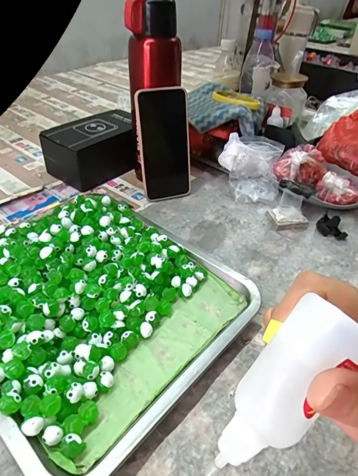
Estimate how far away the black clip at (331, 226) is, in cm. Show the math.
Edge pixels: (316, 224), (347, 235)
True span ~ 4.9 cm
Span in pixels = sqrt((347 - 316)**2 + (235 - 224)**2) = 33 px
Focal length ~ 330 px
Distance from the camera = focal length * true span / span in pixels = 330 * 4.9 / 33 = 49.0 cm
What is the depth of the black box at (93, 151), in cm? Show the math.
Edge pixels: (45, 166), (134, 139)
True span ~ 16.6 cm
Span in pixels = sqrt((134 - 45)**2 + (166 - 139)**2) = 93 px
Distance from the camera = focal length * true span / span in pixels = 330 * 16.6 / 93 = 58.9 cm
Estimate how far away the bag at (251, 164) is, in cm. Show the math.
Edge pixels: (250, 137), (250, 202)
True span ~ 11.1 cm
Span in pixels = 202 - 137 = 65 px
Distance from the camera = focal length * true span / span in pixels = 330 * 11.1 / 65 = 56.4 cm
